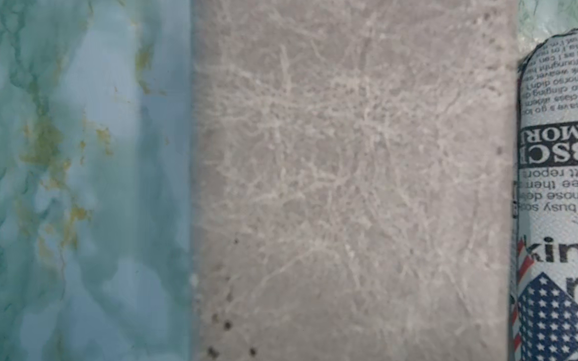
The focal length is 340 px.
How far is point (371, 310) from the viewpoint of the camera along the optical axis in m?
0.062

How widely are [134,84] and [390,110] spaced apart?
15.0 centimetres

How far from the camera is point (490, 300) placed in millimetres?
61

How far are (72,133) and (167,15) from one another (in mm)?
69

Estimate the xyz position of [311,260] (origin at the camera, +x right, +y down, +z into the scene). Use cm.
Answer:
(0.5, 1.3, 6.2)

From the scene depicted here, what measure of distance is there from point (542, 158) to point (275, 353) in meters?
0.123

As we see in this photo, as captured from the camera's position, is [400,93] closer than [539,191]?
Yes

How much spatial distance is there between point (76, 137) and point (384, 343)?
0.172 metres

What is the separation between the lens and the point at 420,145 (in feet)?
0.190

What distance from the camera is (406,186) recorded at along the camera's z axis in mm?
59

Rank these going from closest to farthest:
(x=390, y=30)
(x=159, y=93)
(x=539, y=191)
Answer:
1. (x=390, y=30)
2. (x=539, y=191)
3. (x=159, y=93)

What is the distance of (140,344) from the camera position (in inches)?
6.91

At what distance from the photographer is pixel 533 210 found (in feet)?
0.401

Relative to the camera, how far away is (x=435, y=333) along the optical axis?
61mm

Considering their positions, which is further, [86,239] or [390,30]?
[86,239]

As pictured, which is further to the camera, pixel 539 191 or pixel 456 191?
pixel 539 191

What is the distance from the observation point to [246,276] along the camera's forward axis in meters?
0.064

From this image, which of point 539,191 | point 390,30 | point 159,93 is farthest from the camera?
point 159,93

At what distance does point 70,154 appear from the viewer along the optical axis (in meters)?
0.179

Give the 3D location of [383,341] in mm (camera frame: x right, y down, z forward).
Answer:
(18, 28, 62)

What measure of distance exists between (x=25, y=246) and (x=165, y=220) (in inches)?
2.64

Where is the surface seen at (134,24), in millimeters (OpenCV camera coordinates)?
(-71, -69, 174)
